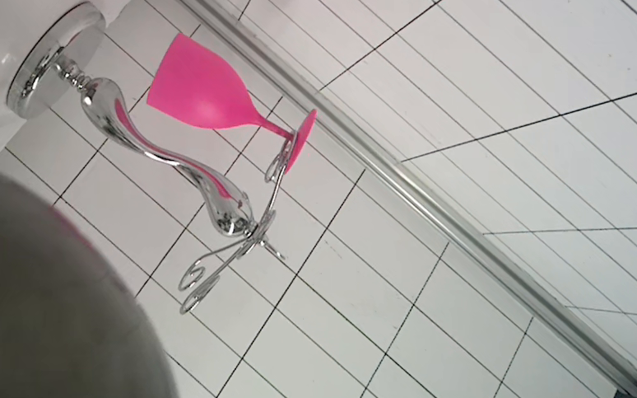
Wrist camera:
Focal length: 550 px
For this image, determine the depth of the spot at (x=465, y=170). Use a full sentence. The camera is separated from the spot at (x=465, y=170) by 30.7 inches.
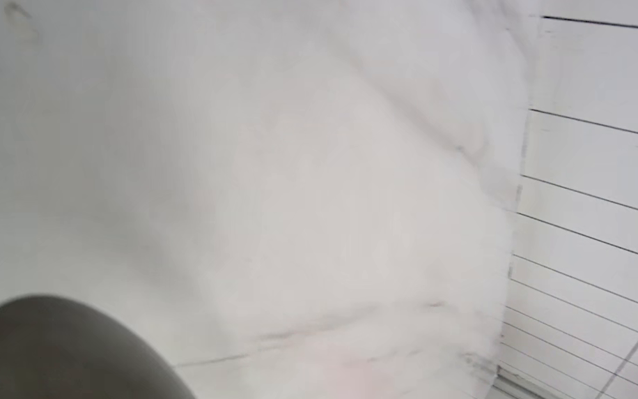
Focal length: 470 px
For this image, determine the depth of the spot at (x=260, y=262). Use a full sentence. The camera is separated from the spot at (x=260, y=262) by 6.1 inches.
